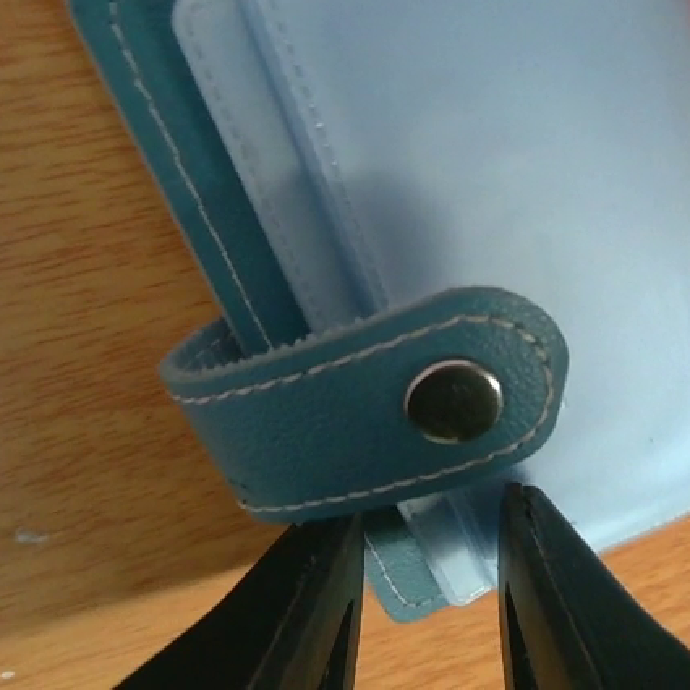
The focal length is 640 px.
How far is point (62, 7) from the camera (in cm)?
6.5
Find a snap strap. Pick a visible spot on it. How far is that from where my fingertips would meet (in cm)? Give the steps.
Where the fingertips would meet: pixel (431, 521), depth ≈ 9.5 cm
Snap strap: pixel (420, 399), depth ≈ 6.2 cm
Forward = object depth − fingertip depth = 6.2 − 9.5 = -3.3 cm
Right of the fingertips ≈ -0.1 cm
Down from the fingertips ≈ -2.4 cm
Straight-line distance = √(forward² + right² + down²) = √((-3.3)² + (-0.1)² + (-2.4)²) = 4.1 cm
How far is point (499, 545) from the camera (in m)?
0.090
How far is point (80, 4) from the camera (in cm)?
6.2
